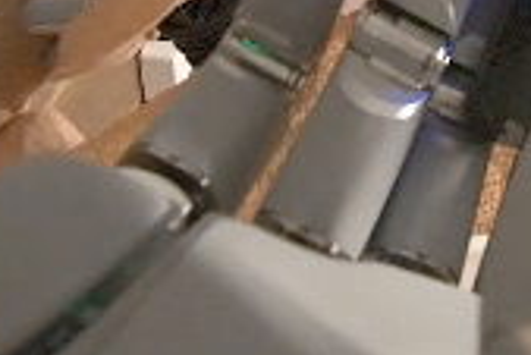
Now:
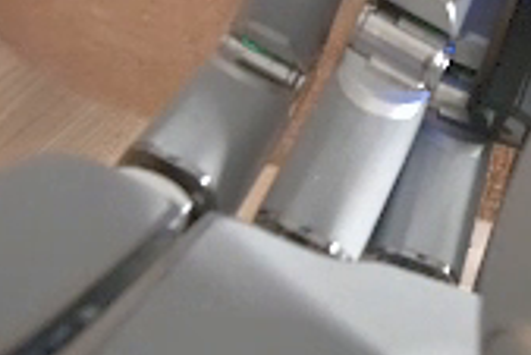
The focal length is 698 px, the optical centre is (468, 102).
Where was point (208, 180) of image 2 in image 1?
on the gripper
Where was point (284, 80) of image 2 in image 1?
moved
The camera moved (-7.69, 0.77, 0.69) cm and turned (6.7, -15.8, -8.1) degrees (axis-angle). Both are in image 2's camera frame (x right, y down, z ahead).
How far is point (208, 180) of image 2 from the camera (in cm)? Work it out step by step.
In image 1: it moves with the camera, so can't triangulate
Depth by eye ≈ 9.9 cm
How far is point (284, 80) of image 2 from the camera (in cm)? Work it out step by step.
In image 1: it moved, so can't triangulate
Depth by eye ≈ 11.4 cm
